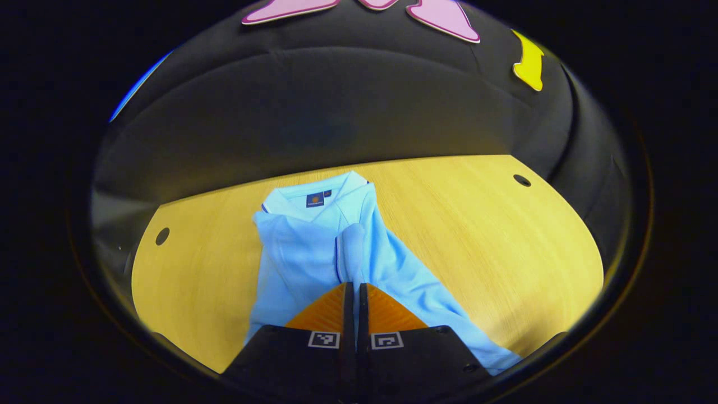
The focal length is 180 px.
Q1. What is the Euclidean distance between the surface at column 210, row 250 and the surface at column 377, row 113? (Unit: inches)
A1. approx 13.7 in

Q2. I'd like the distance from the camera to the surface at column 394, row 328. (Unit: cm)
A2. Estimated at 7.2 cm.

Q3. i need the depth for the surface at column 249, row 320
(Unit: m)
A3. 0.128 m or so.

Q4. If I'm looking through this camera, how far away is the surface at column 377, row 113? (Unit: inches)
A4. It's 9.3 in away.

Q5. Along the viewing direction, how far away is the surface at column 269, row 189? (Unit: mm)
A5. Roughly 296 mm from the viewpoint.

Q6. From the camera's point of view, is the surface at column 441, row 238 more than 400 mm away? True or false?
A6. false

